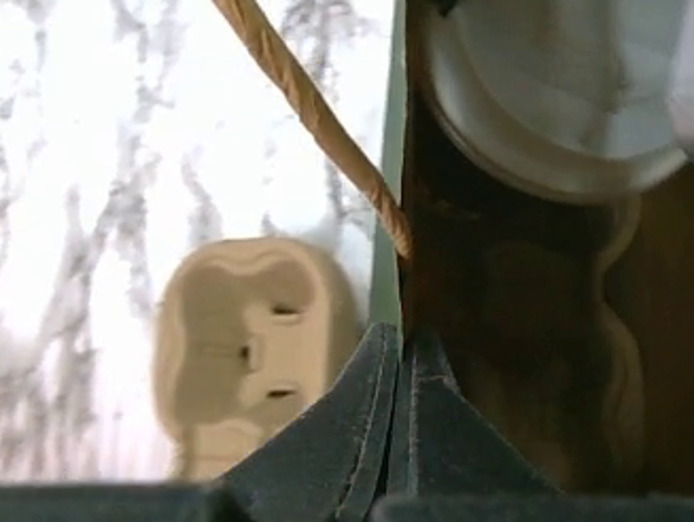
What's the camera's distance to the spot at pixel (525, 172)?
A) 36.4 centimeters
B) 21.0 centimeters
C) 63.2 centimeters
B
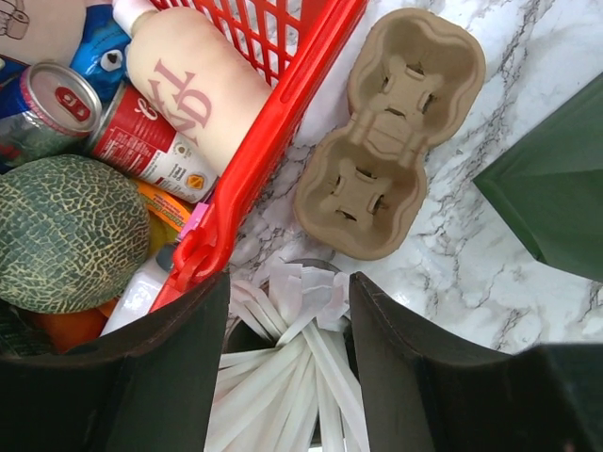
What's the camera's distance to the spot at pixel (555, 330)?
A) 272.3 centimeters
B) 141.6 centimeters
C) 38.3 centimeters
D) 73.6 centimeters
C
